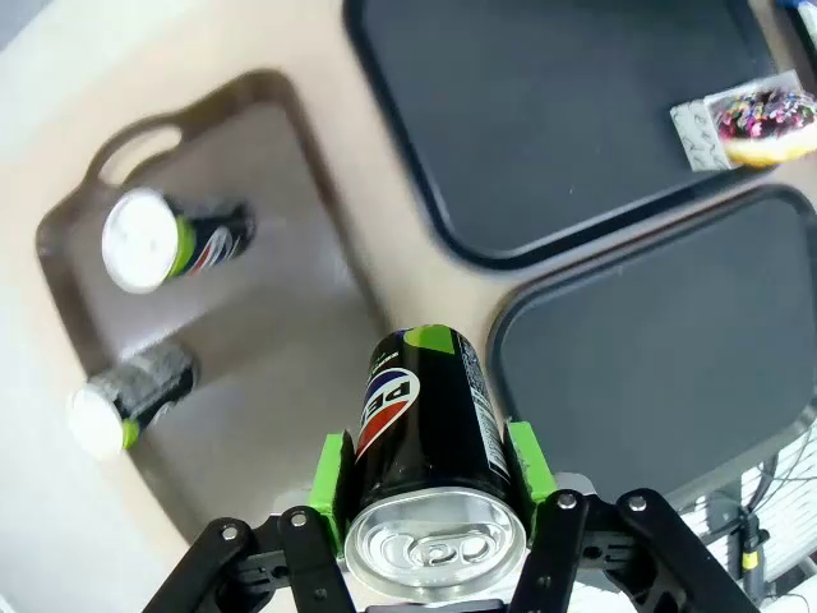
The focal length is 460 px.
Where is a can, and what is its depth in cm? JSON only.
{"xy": [435, 535], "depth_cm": 10.7}
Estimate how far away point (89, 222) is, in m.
0.340
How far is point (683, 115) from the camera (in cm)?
28.0
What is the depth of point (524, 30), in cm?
28.8
